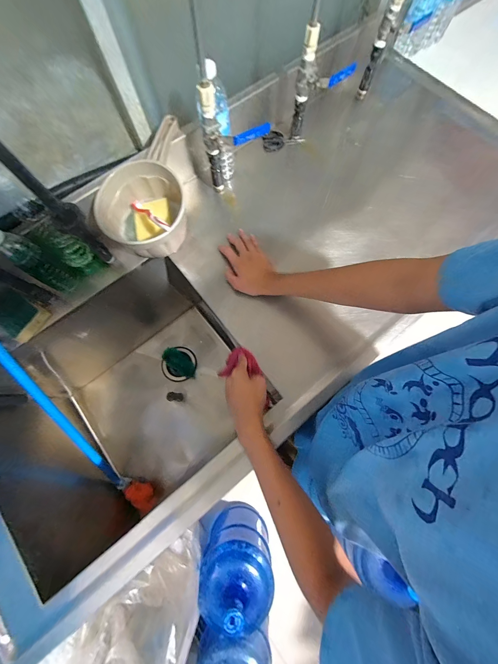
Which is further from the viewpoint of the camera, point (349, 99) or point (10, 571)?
point (349, 99)

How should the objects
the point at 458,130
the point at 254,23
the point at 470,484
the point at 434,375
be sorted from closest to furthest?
the point at 470,484 → the point at 434,375 → the point at 254,23 → the point at 458,130

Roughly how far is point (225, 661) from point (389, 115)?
1666 mm

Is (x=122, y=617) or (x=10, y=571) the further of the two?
(x=122, y=617)

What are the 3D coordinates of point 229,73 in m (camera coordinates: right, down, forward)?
(-0.049, -0.667, 0.644)

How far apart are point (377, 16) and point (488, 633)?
3.752ft

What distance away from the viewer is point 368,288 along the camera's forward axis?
14.60 inches

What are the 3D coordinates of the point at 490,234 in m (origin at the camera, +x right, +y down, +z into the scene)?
(0.548, -0.222, 0.568)

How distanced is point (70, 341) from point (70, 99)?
762 millimetres

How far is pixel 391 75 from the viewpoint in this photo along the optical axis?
27.68 inches

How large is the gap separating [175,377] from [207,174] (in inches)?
23.92

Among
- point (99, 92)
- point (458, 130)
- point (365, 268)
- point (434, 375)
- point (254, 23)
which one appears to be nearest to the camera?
point (434, 375)

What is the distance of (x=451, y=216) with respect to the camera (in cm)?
59.5

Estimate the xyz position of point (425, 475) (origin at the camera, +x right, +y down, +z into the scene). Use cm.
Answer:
(14.7, 12.0, 20.9)

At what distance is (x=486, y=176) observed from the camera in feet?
2.101

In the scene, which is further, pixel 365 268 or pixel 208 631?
pixel 208 631

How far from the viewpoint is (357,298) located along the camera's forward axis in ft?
1.275

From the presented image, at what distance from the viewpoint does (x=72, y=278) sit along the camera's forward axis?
1.782 feet

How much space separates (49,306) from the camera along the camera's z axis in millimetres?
534

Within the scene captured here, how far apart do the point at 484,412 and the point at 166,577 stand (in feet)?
2.592

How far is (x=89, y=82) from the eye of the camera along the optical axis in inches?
18.52

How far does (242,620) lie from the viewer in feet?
2.325

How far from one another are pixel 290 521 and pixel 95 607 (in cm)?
36.8
